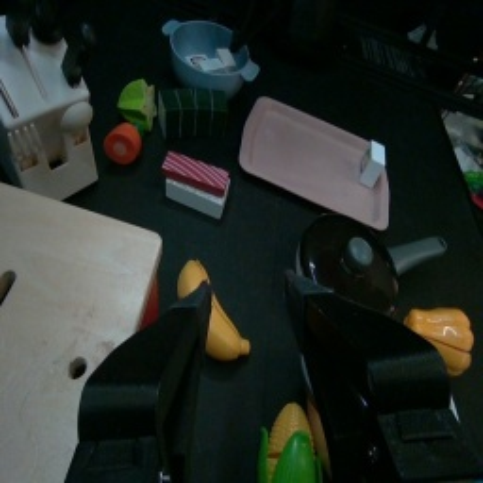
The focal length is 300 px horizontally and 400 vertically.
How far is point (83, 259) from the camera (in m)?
0.199
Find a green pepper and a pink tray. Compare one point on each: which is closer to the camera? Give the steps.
Green pepper: at (136, 100), depth ≈ 38.9 cm
Pink tray: at (302, 153), depth ≈ 44.8 cm
Comparison: 38.9 < 44.8
Closer to the camera: green pepper
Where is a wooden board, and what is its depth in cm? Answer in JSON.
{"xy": [57, 285], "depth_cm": 18.7}
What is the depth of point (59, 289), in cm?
18.6
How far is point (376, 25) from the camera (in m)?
0.680
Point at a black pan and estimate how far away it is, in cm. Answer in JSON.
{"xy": [353, 266], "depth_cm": 28.6}
